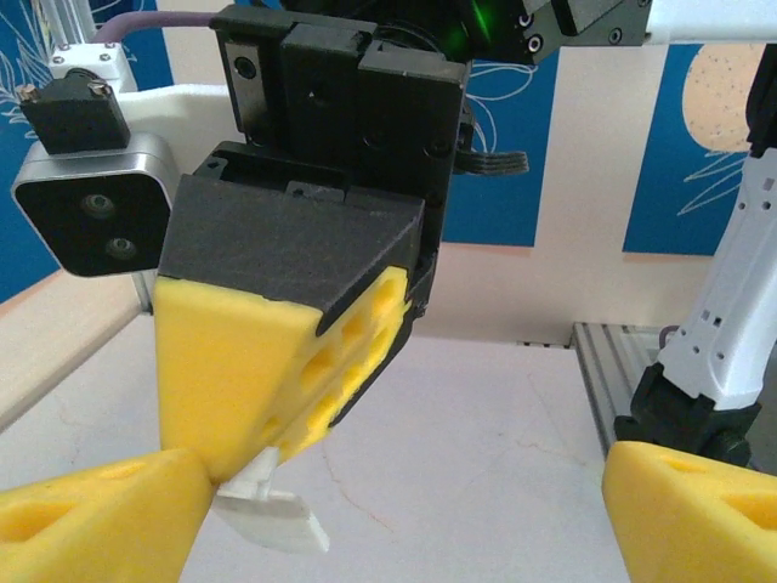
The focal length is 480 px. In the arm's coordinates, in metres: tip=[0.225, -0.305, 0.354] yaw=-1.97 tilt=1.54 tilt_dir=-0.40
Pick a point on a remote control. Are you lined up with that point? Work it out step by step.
Remote control: at (270, 516)
Where the gripper would land if lowered straight down: below the image
Gap right in the image ≈ -0.027 m
Gap up in the image ≈ -0.001 m
Image right, in the arm's axes = (cos(yaw), sin(yaw)) = (cos(-1.97), sin(-1.97)) = (-0.389, -0.921)
Image up, in the arm's axes = (-sin(yaw), cos(yaw)) = (0.921, -0.389)
Move = gap right * image right + gap up * image up = -0.027 * (-0.389, -0.921) + (-0.001) * (0.921, -0.389) = (0.010, 0.025) m
Goal = tip + move = (0.225, -0.305) + (0.010, 0.025) = (0.235, -0.280) m
Distance to move = sqrt(0.010^2 + 0.025^2) = 0.027 m
Lined up (within 0.02 m)? 0.027 >= 0.02, so no
